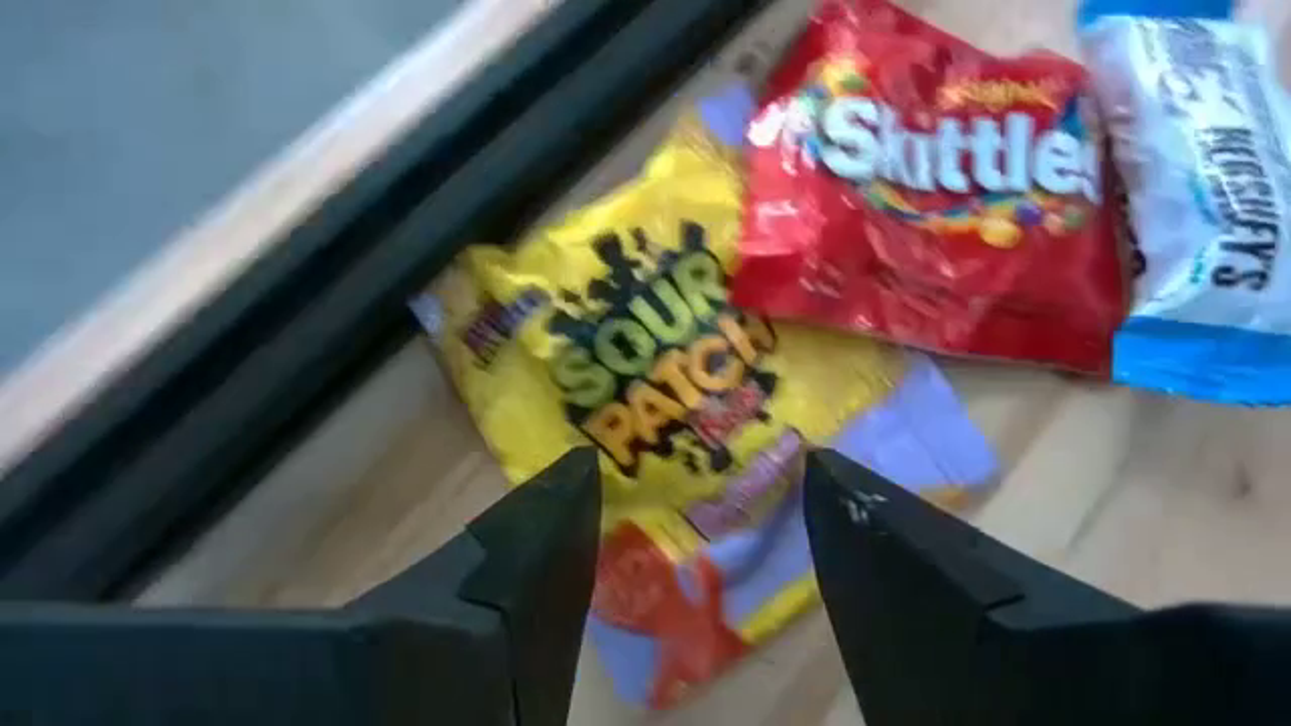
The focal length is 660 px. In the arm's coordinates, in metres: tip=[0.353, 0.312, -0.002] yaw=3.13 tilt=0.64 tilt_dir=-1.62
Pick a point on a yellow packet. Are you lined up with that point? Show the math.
Yellow packet: pixel (705, 474)
Going straight down, the gripper lands at: (710, 482)
Error right in the picture ≈ -0.001 m
Error up in the picture ≈ 0.001 m
Picture right, in the arm's axes = (cos(yaw), sin(yaw)) = (cos(3.13), sin(3.13)) = (-1.000, 0.012)
Picture up, in the arm's axes = (-sin(yaw), cos(yaw)) = (-0.012, -1.000)
Move = error right * picture right + error up * picture up = -0.001 * (-1.000, 0.012) + 0.001 * (-0.012, -1.000) = (0.001, -0.001) m
Goal = tip + move = (0.353, 0.312) + (0.001, -0.001) = (0.354, 0.311) m
Distance to move = sqrt(0.001^2 + (-0.001)^2) = 0.001 m
Lined up (within 0.02 m)? 0.001 < 0.02, so yes
